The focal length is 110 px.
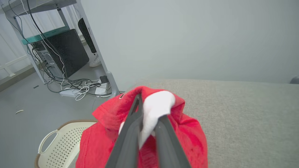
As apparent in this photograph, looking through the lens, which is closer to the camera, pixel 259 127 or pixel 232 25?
pixel 259 127

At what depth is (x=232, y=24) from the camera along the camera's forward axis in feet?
1.371

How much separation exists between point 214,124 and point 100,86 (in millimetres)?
986

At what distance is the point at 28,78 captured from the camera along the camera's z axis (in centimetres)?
152.6

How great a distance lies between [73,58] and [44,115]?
0.758 meters

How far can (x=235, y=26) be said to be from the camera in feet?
1.376

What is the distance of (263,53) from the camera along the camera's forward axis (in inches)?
17.34

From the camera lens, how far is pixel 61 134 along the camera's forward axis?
0.549m

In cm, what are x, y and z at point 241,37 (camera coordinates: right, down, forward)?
(35.5, -19.8, 43.5)

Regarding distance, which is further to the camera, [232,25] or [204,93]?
[232,25]

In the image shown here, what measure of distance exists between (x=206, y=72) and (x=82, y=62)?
4.971 feet

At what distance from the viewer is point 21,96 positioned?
1.174 meters

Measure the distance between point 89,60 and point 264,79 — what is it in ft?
5.916

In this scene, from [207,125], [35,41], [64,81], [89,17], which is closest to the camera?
[207,125]

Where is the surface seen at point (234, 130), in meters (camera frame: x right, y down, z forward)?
(0.136, 0.067, 0.182)

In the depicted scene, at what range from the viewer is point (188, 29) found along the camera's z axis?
472 mm

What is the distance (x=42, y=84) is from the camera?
51.09 inches

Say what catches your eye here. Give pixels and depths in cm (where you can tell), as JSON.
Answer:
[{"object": "dark computer tower", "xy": [63, 53], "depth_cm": 122.4}, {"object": "pale perforated basket", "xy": [58, 137], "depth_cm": 53.6}, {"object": "red garment", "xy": [186, 135]}, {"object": "white cloth", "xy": [159, 105]}]
